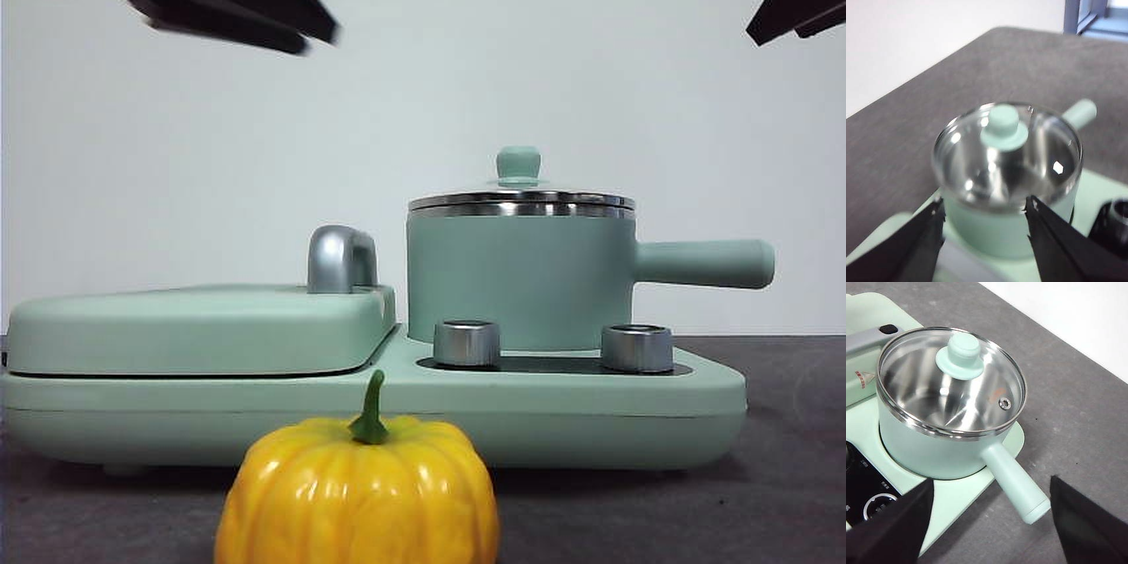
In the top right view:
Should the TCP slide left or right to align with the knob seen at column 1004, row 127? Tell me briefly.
Right, I think.
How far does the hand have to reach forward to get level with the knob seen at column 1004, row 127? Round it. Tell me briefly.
Looks like 0.13 m.
